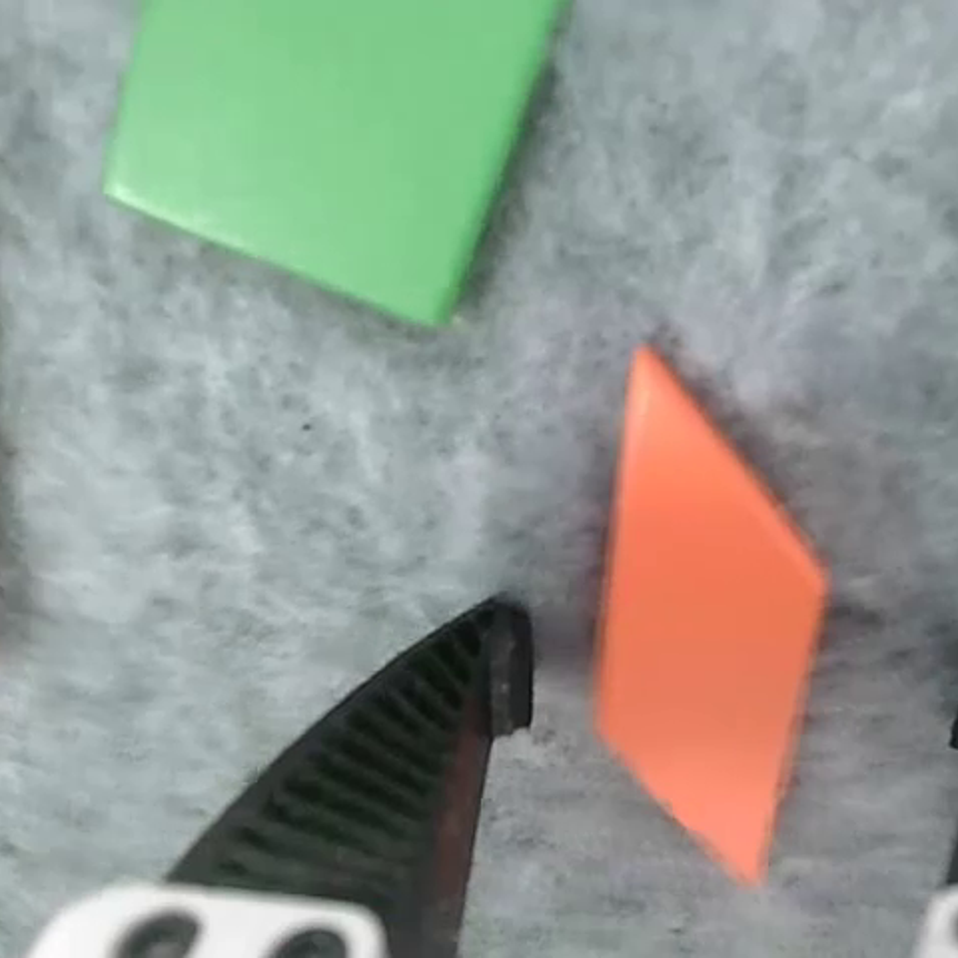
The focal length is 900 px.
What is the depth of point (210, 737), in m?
0.14
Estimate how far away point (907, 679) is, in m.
0.14
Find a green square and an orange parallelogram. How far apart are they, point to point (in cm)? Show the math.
Green square: pixel (332, 140), depth ~ 10.2 cm
Orange parallelogram: pixel (713, 579), depth ~ 12.1 cm
Offset across the image ~ 6.9 cm
Depth offset = 12.1 - 10.2 = 1.9 cm
Total distance = sqrt(offset across the image**2 + depth offset**2) = sqrt(6.9**2 + 1.9**2) = 7.2 cm
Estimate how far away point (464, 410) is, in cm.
12.1
